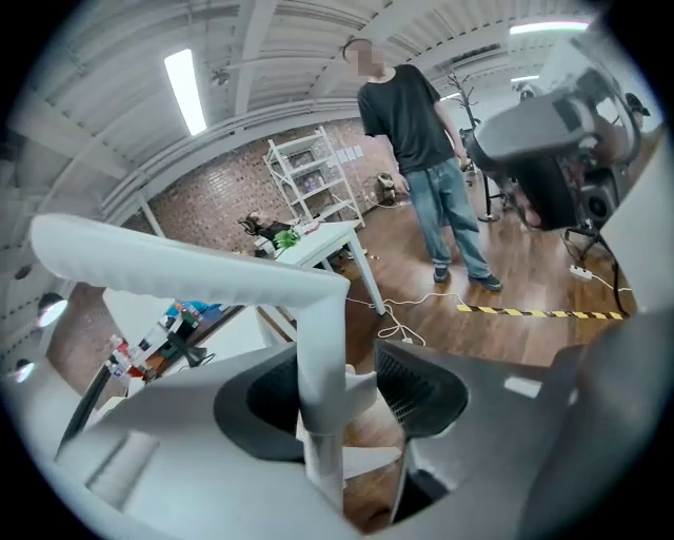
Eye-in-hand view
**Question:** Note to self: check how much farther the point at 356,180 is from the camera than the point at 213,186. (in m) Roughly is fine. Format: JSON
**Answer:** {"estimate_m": 1.5}

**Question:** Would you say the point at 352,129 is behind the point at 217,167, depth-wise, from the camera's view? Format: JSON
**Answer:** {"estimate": true}

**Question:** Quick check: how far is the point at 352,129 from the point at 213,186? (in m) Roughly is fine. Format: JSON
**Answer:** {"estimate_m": 3.4}

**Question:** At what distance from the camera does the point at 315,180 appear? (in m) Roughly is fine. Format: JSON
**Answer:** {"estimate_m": 2.6}

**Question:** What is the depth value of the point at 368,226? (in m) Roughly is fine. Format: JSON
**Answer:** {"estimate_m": 3.1}

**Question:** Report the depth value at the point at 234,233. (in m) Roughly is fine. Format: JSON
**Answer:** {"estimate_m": 2.5}

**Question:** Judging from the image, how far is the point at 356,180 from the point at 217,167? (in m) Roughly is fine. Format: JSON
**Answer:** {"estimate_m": 3.0}

